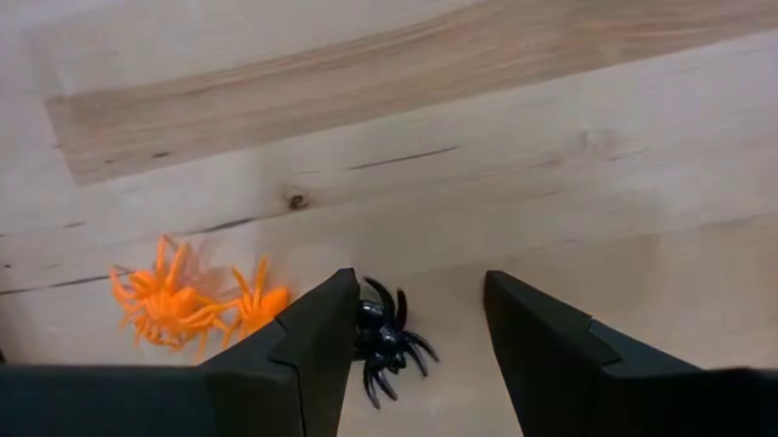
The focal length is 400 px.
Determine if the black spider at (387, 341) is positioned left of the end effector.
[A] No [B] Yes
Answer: B
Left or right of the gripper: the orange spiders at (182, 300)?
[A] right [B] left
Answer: B
